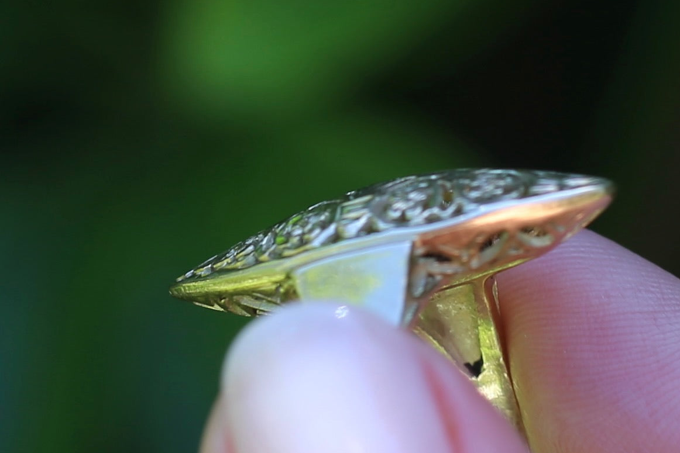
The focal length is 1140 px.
Operator: Please report the distance between the lens and the ring @ (411, 256). (in metres) A rough figure will do.
Robot: Around 0.06 meters
